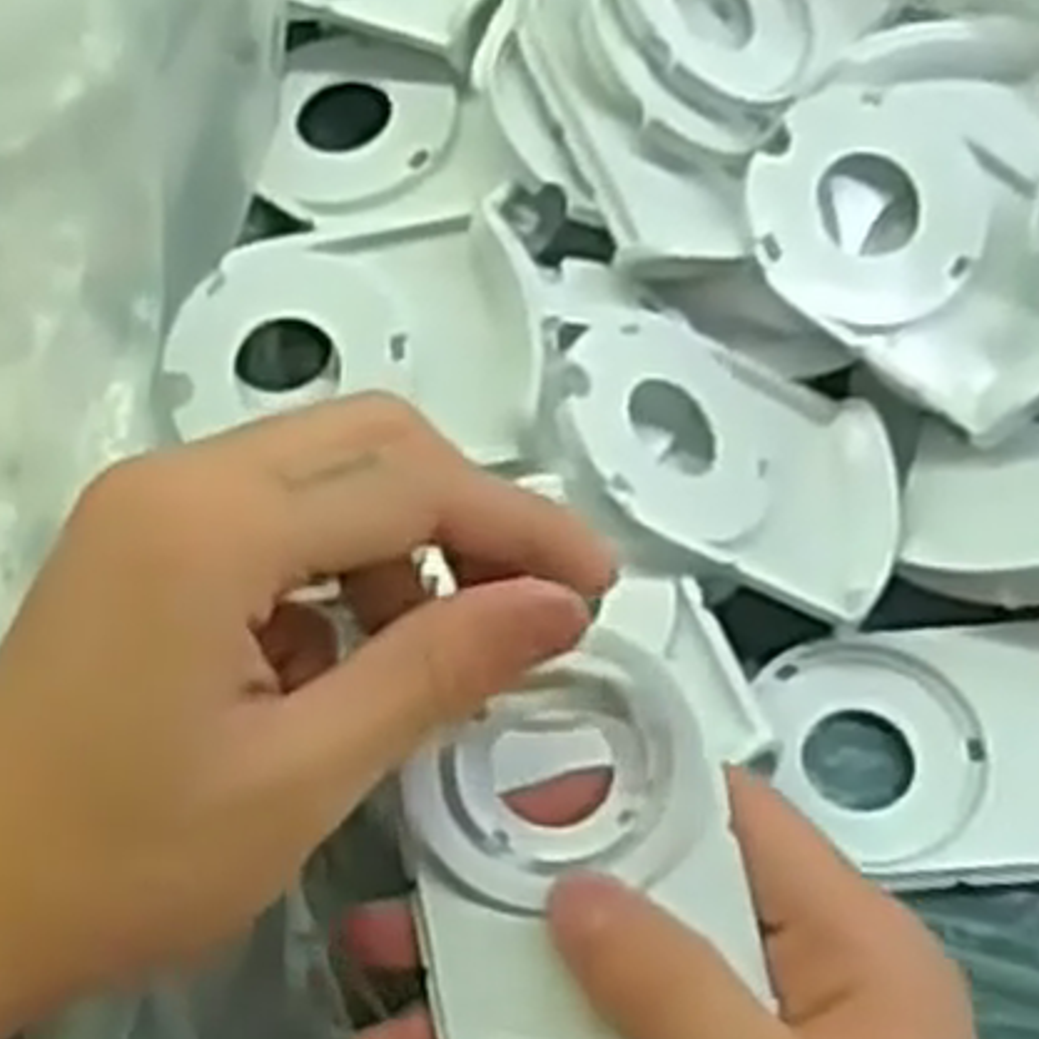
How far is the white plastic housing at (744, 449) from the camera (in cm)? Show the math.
Edge pixels: (547, 386), (898, 542)
True span ≈ 8.2 cm
Span in pixels = sqrt((898 - 547)^2 + (542 - 386)^2) = 384 px
Focal length ≈ 1940 px
Depth = focal length * true span / span in pixels = 1940 * 8.2 / 384 = 41.4 cm
